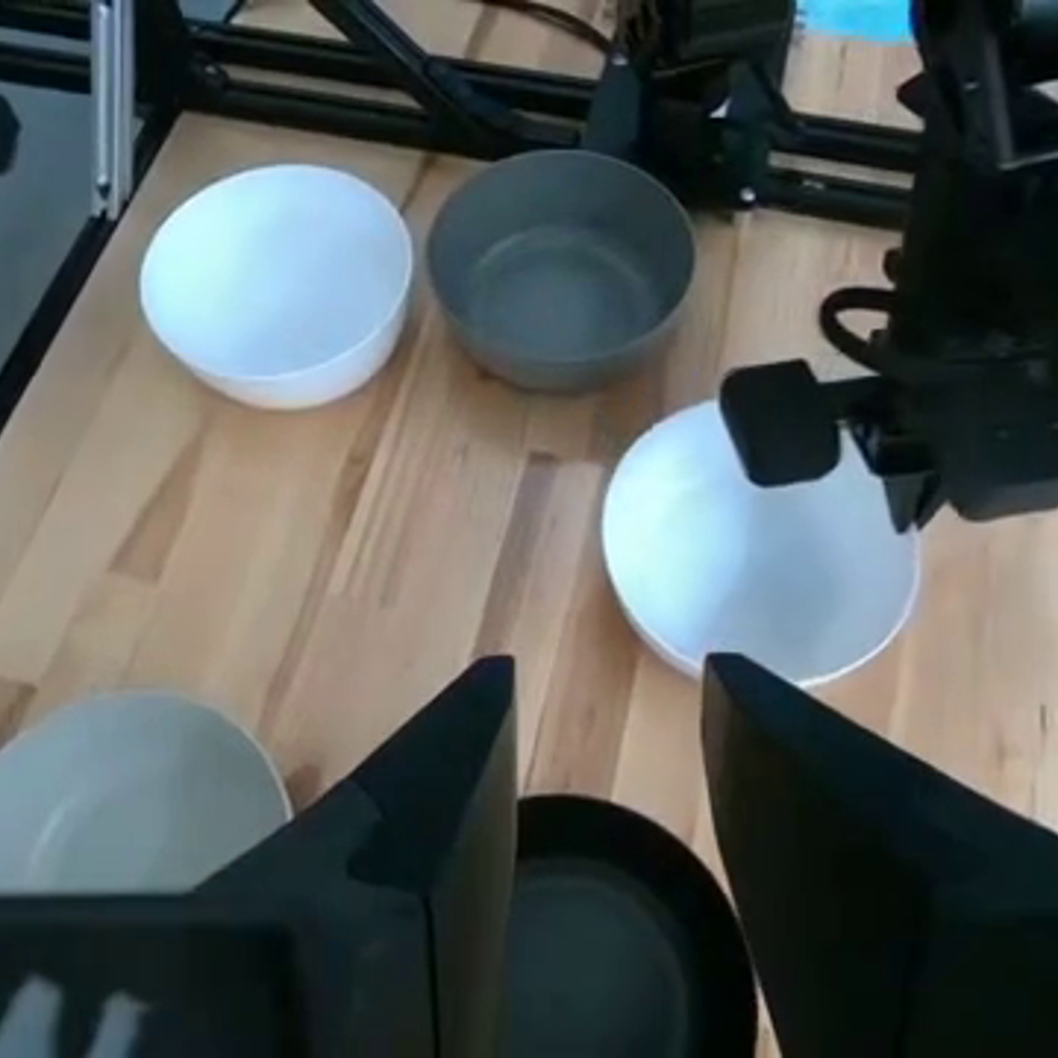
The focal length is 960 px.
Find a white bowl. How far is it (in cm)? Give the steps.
Location: (280, 254)
Opposite edges: (142, 286), (409, 286)
Size in the image = 409 - 142 = 267 px
Physical size ~ 15.4 cm
Distance = focal length * physical size / size in the image = 960 * 15.4 / 267 = 55.4 cm
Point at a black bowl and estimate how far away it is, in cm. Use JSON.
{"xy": [624, 950], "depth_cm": 42.6}
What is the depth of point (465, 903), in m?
0.07
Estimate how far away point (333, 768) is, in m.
0.48
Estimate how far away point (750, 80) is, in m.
0.59
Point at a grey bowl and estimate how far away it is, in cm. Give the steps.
Location: (559, 245)
Opposite edges: (451, 322), (680, 207)
Size in the image = sqrt((680 - 451)**2 + (322 - 207)**2) = 256 px
Physical size ~ 15.3 cm
Distance = focal length * physical size / size in the image = 960 * 15.3 / 256 = 57.4 cm
